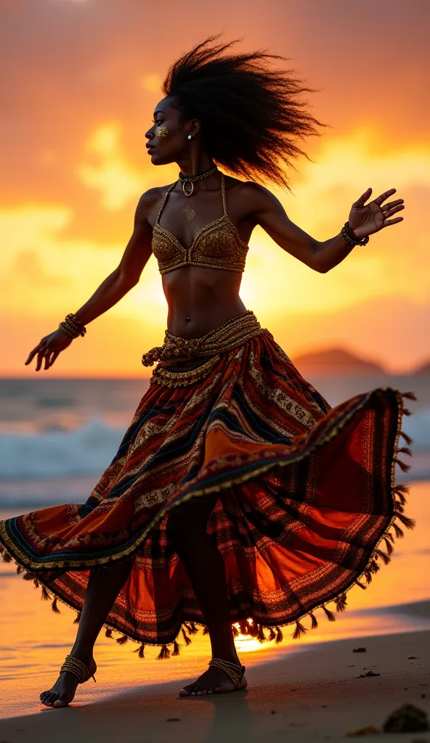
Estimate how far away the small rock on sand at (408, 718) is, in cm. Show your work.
Endpoints: (383, 724), (429, 722)
Physical size ~ 13.3 cm
Size in pixels = sqrt((429 - 383)**2 + (724 - 722)**2) = 46 px
Focal length ~ 2070 px
Distance = focal length * physical size / size in pixels = 2070 * 13.3 / 46 = 598.5 cm
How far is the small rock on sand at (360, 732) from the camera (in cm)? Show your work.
Endpoints: (346, 734), (380, 730)
Physical size ~ 9.8 cm
Size in pixels = sqrt((380 - 346)**2 + (734 - 730)**2) = 34 px
Distance = focal length * physical size / size in pixels = 2070 * 9.8 / 34 = 596.6 cm
